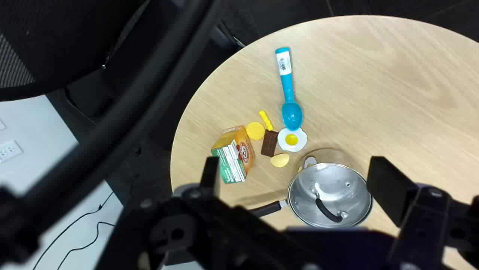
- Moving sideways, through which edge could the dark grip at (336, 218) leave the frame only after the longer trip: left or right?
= left
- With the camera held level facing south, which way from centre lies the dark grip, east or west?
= west
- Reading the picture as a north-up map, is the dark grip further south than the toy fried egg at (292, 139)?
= yes
